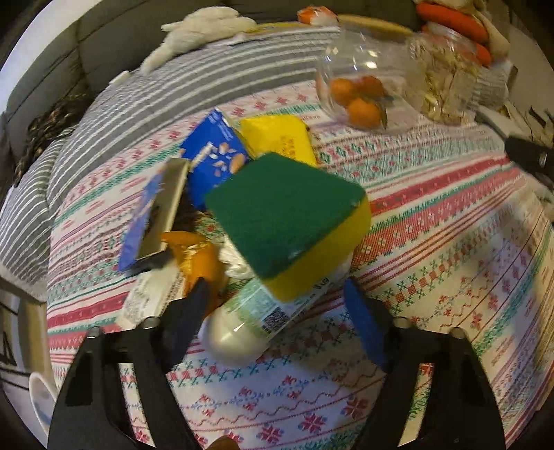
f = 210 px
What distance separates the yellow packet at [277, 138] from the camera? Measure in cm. Approximately 18.4 centimetres.
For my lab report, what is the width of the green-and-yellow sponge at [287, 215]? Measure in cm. Approximately 5.7 centimetres.
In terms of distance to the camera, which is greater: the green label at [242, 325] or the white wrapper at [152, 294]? The white wrapper.
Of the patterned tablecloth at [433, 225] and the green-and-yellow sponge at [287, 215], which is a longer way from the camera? The patterned tablecloth.
